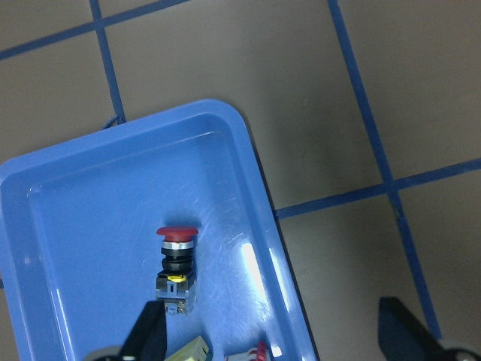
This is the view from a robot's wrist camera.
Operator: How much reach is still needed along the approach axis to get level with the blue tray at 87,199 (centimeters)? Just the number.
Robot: 19.4
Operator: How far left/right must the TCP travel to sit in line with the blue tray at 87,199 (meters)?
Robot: left by 0.171
